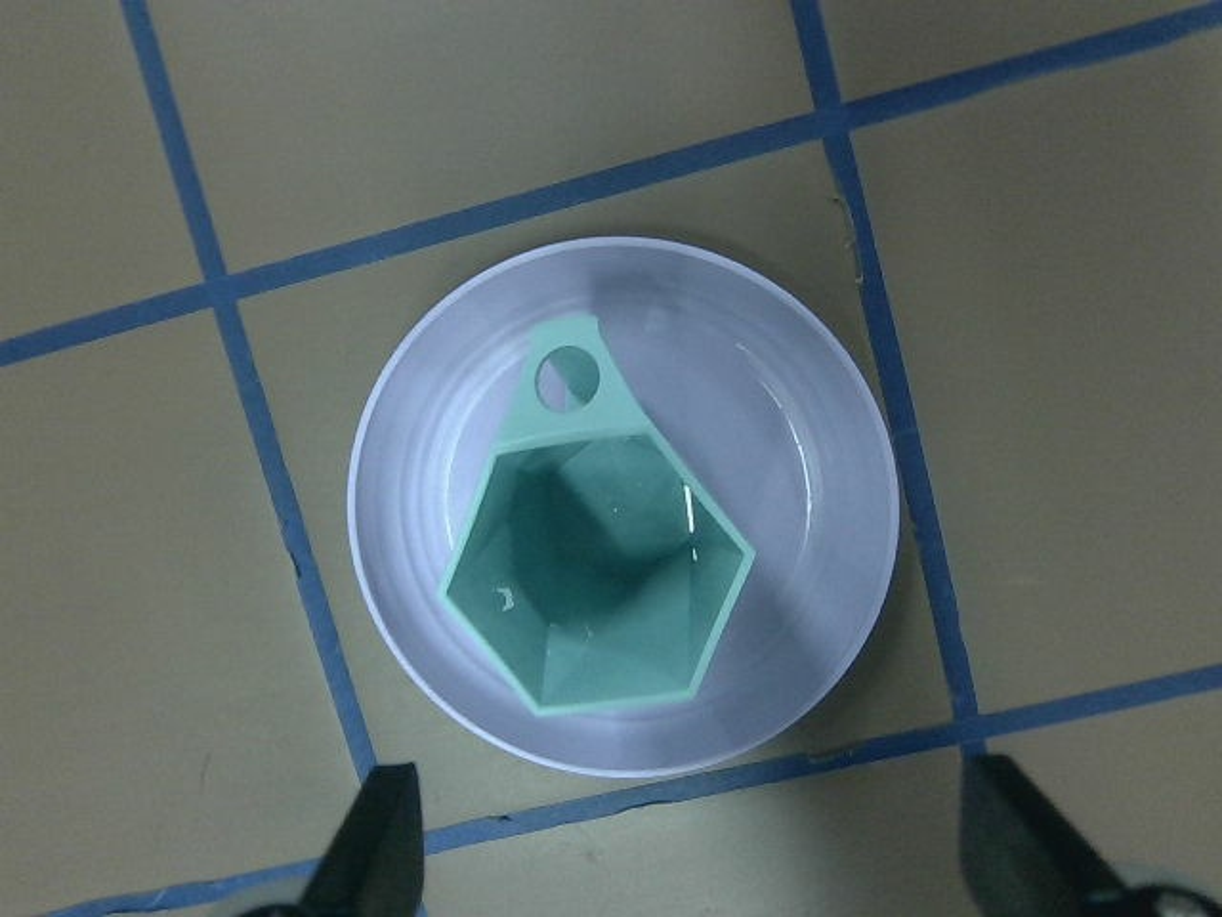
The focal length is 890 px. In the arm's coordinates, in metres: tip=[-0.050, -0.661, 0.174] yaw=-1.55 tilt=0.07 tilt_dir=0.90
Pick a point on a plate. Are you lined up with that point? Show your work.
Plate: at (757, 396)
Where the gripper would land: (678, 597)
Gap right in the image ~ 0.030 m
Gap up in the image ~ 0.069 m
Image right, in the arm's axes = (cos(yaw), sin(yaw)) = (cos(-1.55), sin(-1.55)) = (0.021, -1.000)
Image up, in the arm's axes = (-sin(yaw), cos(yaw)) = (1.000, 0.021)
Move = gap right * image right + gap up * image up = 0.030 * (0.021, -1.000) + 0.069 * (1.000, 0.021) = (0.070, -0.029) m
Target = tip + move = (-0.050, -0.661) + (0.070, -0.029) = (0.020, -0.690) m
Distance to move = sqrt(0.070**2 + (-0.029)**2) = 0.076 m
Lined up (within 0.02 m)? 0.076 >= 0.02, so no
